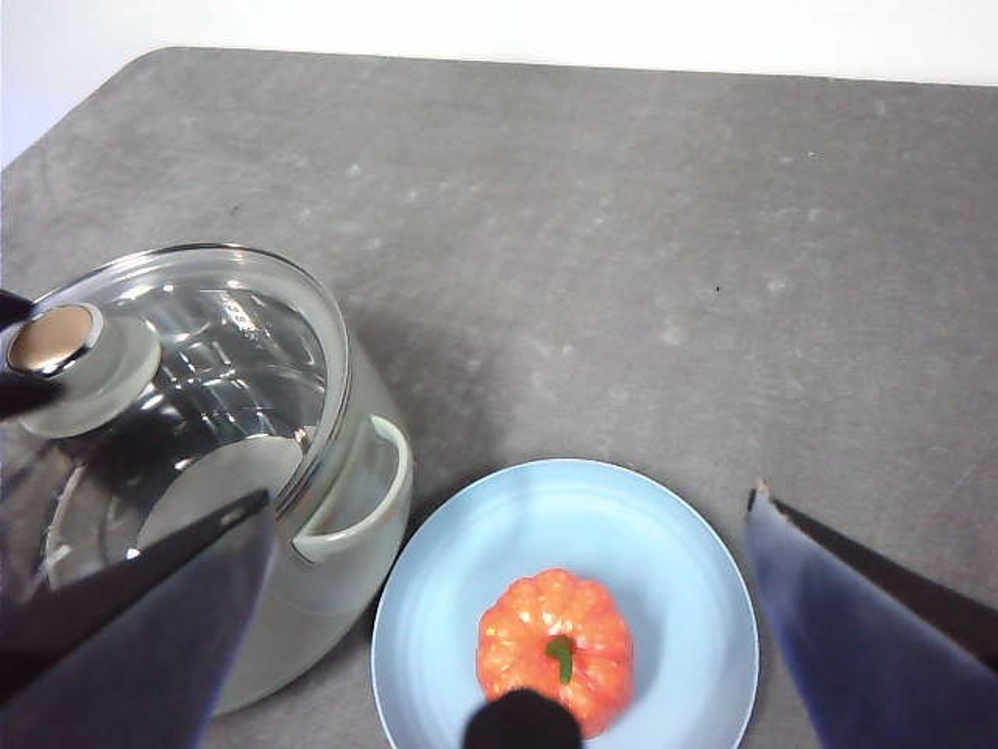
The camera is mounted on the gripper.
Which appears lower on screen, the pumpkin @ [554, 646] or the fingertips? the pumpkin @ [554, 646]
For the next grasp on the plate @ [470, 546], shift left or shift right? left
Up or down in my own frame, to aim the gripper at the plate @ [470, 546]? down
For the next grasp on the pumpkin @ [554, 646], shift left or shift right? right
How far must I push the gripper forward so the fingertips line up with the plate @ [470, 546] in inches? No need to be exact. 9 inches
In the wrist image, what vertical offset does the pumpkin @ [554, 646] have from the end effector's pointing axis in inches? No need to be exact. 6 inches down
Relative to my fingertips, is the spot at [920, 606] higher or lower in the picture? lower
